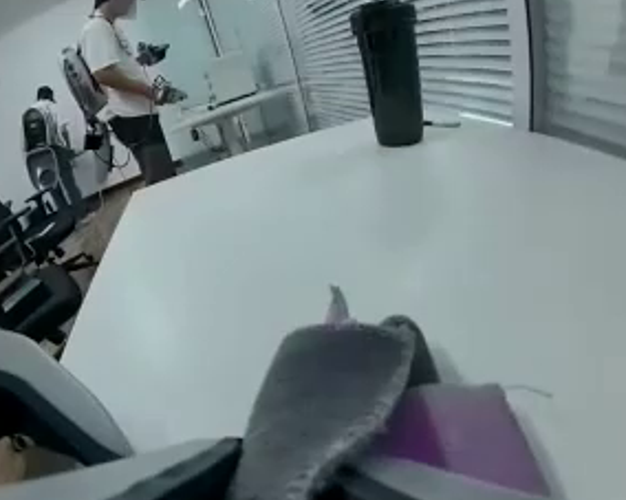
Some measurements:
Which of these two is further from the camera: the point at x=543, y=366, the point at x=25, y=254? The point at x=25, y=254.
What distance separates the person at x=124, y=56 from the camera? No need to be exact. Roughly 1555 mm.
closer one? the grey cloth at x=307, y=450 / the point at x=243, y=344 The grey cloth at x=307, y=450.
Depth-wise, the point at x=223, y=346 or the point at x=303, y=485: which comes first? The point at x=303, y=485.
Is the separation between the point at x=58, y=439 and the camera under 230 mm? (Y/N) Y.
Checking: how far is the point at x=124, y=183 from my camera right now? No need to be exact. Roughly 3499 mm.
